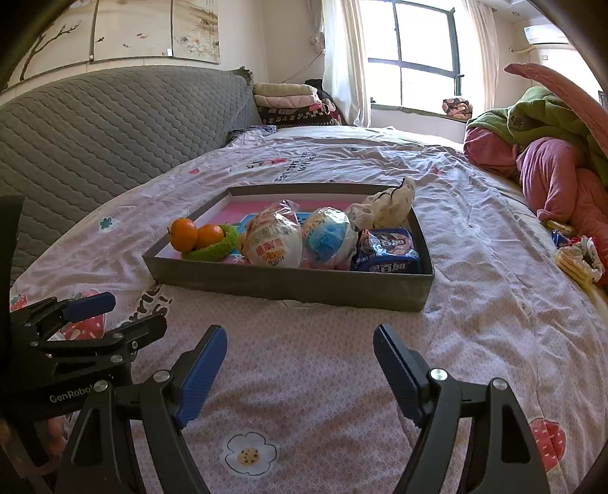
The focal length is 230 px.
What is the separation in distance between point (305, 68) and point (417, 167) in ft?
8.151

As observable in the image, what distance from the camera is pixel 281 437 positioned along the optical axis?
4.32 inches

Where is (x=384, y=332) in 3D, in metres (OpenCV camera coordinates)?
(0.039, 0.031, 0.103)

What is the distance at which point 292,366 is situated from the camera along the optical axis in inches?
5.74

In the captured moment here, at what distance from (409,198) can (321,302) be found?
140 millimetres

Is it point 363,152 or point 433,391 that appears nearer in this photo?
point 433,391

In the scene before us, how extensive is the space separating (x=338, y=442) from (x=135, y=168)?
3.214 ft

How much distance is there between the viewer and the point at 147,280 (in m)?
0.250

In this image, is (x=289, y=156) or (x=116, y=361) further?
(x=289, y=156)

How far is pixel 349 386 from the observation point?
0.130m

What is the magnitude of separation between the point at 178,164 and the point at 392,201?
39.57 inches

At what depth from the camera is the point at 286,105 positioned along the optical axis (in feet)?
5.109

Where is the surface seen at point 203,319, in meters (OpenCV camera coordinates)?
(-0.088, 0.048, 0.191)

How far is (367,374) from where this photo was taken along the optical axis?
0.135m

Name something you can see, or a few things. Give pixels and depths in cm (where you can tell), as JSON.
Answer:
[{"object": "grey quilted headboard", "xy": [95, 129]}, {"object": "blue biscuit pack", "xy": [388, 252], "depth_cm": 19.6}, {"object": "red-and-white wrapped egg", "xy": [276, 239], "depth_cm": 19.1}, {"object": "grey tray", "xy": [289, 283], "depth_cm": 19.3}, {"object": "blue wrapped egg", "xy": [329, 238], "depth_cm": 19.5}]

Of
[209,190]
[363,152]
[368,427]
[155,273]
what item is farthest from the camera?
[363,152]

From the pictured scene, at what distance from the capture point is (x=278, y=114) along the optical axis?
1.625 m

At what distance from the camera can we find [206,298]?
0.216 m
